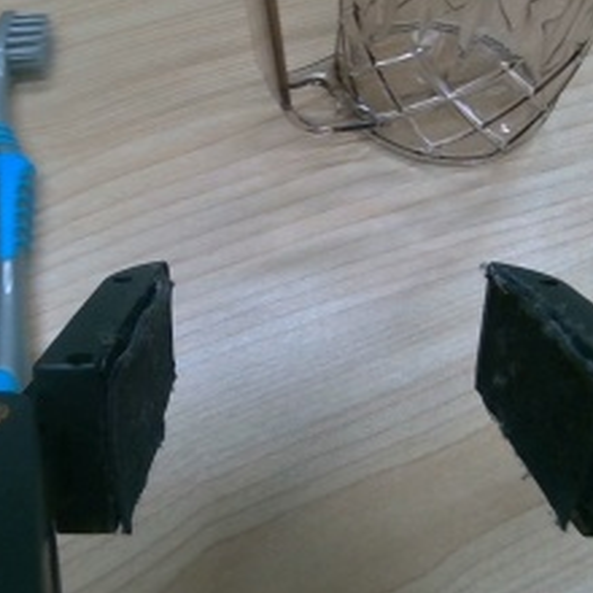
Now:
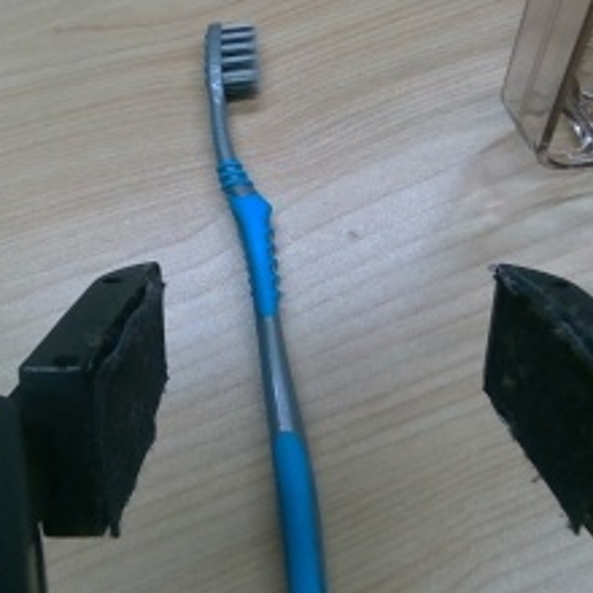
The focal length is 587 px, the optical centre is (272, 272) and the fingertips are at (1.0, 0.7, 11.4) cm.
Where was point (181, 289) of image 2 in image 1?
out of view
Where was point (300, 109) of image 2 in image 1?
[88, 88]
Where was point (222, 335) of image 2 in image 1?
out of view
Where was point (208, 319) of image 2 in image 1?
out of view
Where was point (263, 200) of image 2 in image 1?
[25, 159]
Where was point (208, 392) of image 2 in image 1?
out of view
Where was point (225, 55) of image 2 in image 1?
[11, 35]
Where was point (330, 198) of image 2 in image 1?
[102, 164]
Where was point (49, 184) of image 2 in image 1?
out of view
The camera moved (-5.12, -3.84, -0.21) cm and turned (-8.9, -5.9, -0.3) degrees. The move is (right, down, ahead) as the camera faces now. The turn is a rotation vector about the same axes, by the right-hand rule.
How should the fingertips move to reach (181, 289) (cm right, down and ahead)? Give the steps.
Match in image 1: out of view, so can't triangulate
Depth by eye ≈ 17.1 cm
Right of the camera = (x - centre x) × depth / focal length = (181 - 272) × 17.1 / 587 = -2.7 cm
Down from the camera = (y - centre y) × depth / focal length = (289 - 272) × 17.1 / 587 = 0.5 cm
From the fingertips = (right, down, depth) - fingertips = (-2.7, 0.5, 17.1) - (1.0, 0.7, 11.4) = (-3.7, -0.2, 5.7) cm
Would the fingertips close on that exact spot? no
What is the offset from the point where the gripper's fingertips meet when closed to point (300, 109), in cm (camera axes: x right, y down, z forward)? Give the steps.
Match in image 1: (88, 88)
Lens distortion: small
Corrected for the turn = (88, 88) rotated by (8.9, 5.9, 0.3) degrees = (144, -12)
Shift in x = 144 - 300 = -156 px
Pixels from centre = 144 - 272 = -128 px
Depth = (focal length × move right - pixels from centre × move ahead) / shift = (587 × (-5.12) - (-128) × (-0.21)) / (-156) = (-3005.44 - 26.88) / (-156) = -3032.32 / (-156) = 19.4 cm
Right of the camera = (x - centre x) × depth / focal length = (300 - 272) × 19.4 / 587 = 0.9 cm
Down from the camera = (y - centre y) × depth / focal length = (109 - 272) × 19.4 / 587 = -5.4 cm
From the fingertips = (right, down, depth) - fingertips = (0.9, -5.4, 19.4) - (1.0, 0.7, 11.4) = (-0.1, -6.1, 8.0) cm
Would the fingertips close on that exact spot? no
